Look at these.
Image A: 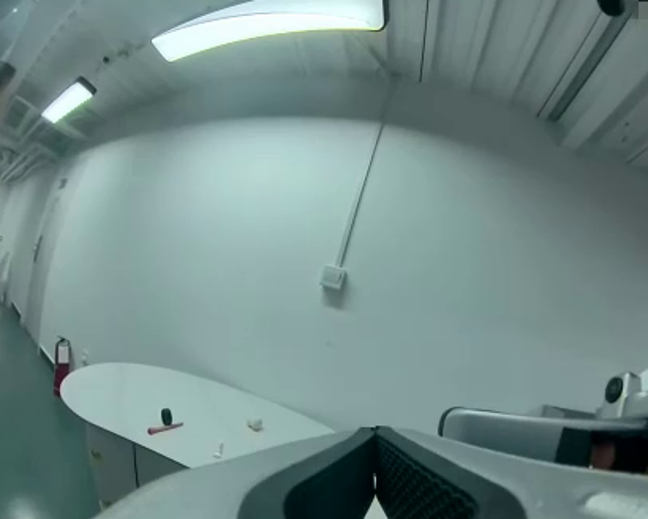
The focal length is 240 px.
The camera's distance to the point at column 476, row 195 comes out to 0.97 m.
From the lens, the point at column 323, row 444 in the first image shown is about 0.08 m away.
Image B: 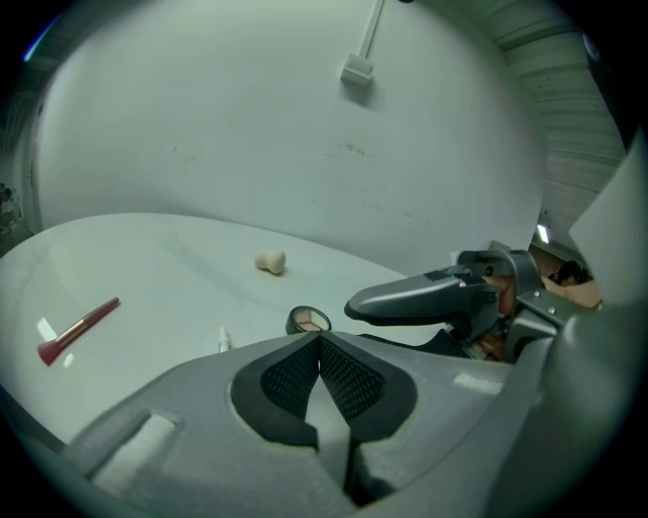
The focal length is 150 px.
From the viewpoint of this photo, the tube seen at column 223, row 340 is 0.12 m away.
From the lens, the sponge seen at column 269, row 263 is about 0.24 m away.
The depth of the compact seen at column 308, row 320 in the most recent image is 0.16 m.
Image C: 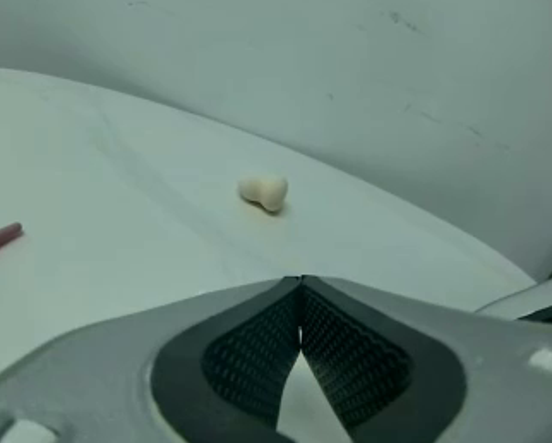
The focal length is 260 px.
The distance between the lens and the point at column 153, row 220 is 0.23 m.
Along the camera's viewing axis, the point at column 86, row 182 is 0.23 m out.
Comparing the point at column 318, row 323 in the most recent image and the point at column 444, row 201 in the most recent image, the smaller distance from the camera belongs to the point at column 318, row 323 in the most recent image.
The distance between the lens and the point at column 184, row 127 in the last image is 0.41 m.
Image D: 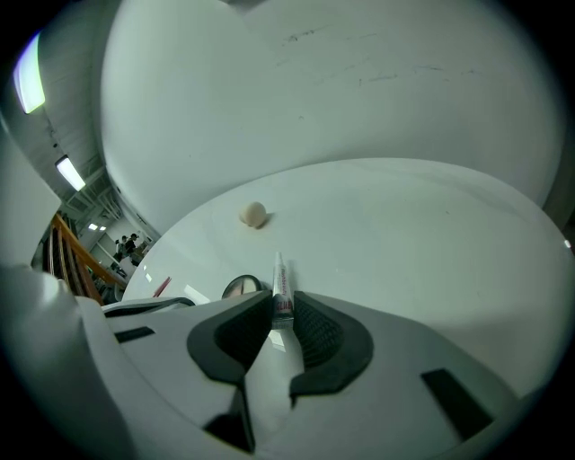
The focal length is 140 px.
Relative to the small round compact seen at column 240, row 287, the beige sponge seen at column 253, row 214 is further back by 0.08 m.
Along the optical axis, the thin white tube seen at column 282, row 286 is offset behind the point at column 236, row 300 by 0.03 m.
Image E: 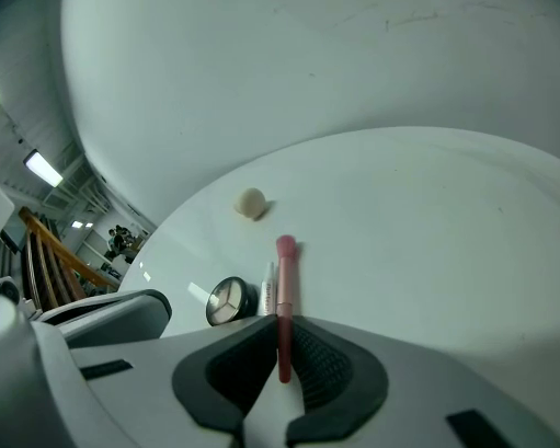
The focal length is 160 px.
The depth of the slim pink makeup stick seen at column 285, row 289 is 0.12 m.
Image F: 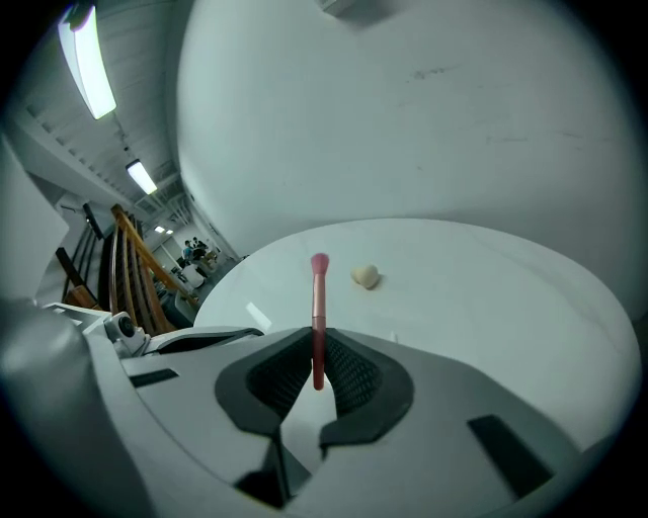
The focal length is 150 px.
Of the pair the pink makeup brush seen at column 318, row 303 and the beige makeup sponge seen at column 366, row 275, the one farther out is the beige makeup sponge.
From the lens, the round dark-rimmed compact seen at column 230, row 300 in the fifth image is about 0.13 m away.
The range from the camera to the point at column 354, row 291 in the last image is 0.28 m.
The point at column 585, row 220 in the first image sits 0.79 m from the camera.
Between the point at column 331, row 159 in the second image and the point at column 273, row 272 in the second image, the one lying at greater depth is the point at column 331, row 159 in the second image.
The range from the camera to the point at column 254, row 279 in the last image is 0.52 m.
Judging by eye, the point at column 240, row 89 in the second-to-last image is 0.34 m from the camera.
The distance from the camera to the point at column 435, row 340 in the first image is 0.83 m.
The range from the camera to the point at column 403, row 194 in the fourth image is 0.15 m.
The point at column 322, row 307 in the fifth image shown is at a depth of 0.11 m.
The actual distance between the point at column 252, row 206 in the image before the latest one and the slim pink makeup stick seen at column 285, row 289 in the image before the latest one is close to 0.13 m.
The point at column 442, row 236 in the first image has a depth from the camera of 0.95 m.
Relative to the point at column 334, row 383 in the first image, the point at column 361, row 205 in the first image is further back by 0.21 m.
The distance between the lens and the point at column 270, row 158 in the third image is 0.42 m.
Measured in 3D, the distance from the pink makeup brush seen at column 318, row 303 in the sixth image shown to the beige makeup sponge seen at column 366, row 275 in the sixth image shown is 0.15 m.
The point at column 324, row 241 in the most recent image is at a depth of 0.49 m.
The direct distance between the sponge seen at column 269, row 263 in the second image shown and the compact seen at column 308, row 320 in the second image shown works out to 0.12 m.
